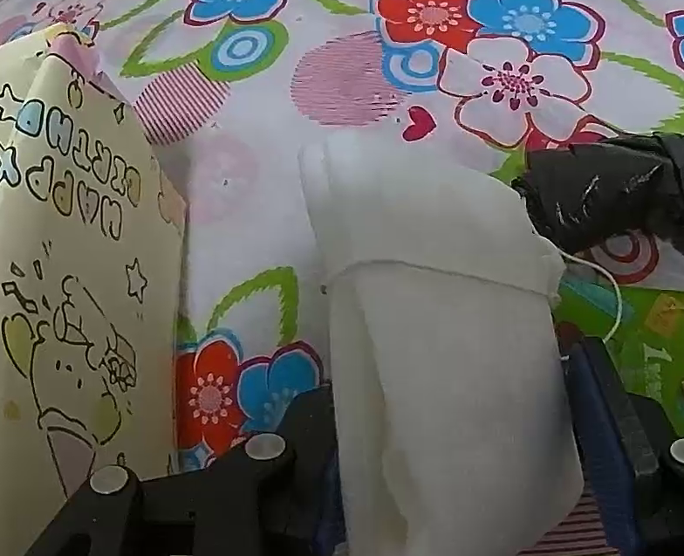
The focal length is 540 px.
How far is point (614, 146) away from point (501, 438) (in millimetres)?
119

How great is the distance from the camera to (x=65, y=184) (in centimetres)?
12.5

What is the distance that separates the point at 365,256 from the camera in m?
0.09

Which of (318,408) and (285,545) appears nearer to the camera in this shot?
(285,545)

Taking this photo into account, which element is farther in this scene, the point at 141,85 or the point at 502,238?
the point at 141,85

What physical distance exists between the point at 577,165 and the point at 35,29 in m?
0.39

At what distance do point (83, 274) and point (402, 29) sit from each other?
196mm

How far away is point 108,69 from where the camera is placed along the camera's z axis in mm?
277

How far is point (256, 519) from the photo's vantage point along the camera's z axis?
0.07 m

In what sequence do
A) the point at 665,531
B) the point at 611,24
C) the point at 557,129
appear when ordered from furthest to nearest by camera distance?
the point at 611,24 > the point at 557,129 > the point at 665,531

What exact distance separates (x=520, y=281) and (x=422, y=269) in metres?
0.02

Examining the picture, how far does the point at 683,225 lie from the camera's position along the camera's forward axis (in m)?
0.15

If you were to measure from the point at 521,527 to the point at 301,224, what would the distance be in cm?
13.9

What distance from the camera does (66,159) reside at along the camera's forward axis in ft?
0.41

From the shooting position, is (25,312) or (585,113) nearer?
(25,312)

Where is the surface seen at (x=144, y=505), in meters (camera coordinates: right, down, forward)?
(-0.034, 0.037, 0.078)

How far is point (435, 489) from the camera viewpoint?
0.08 m

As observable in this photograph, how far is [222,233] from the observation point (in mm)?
208

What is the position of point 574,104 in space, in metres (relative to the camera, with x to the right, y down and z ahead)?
(0.099, -0.075, 0.207)

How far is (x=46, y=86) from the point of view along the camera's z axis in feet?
0.39

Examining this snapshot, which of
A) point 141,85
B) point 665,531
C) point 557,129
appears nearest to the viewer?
point 665,531

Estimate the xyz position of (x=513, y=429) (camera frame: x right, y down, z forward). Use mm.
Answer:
(30, 29, 94)

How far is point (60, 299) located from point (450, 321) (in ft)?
0.30
